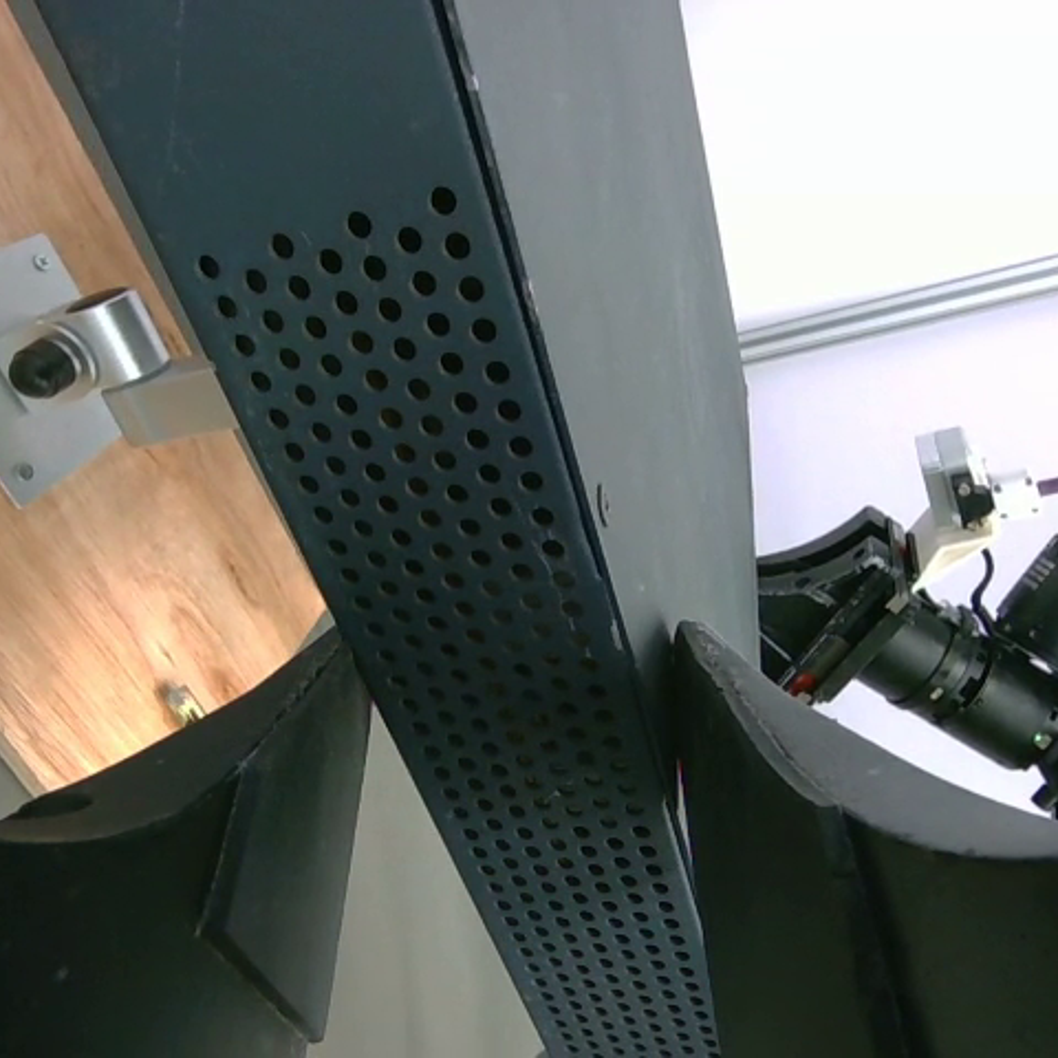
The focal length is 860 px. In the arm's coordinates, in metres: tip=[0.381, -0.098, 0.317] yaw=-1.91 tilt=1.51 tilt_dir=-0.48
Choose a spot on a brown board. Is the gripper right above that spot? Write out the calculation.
Brown board: at (153, 574)
Spot straight below the gripper: (519, 641)
Offset right in the picture: about 0.145 m, after correcting for the viewing angle (in raw pixels, the point is left of the landing spot)
Offset up in the picture: about 0.150 m
Picture right, in the arm's axes = (cos(yaw), sin(yaw)) = (cos(-1.91), sin(-1.91)) = (-0.333, -0.943)
Picture up, in the arm's axes = (-sin(yaw), cos(yaw)) = (0.943, -0.333)
Move = offset right * picture right + offset up * picture up = 0.145 * (-0.333, -0.943) + 0.150 * (0.943, -0.333) = (0.093, -0.187) m
Target = tip + move = (0.381, -0.098) + (0.093, -0.187) = (0.474, -0.285) m
Length of the move = sqrt(0.093^2 + (-0.187)^2) = 0.209 m
Lined up (within 0.02 m)? 0.209 >= 0.02, so no
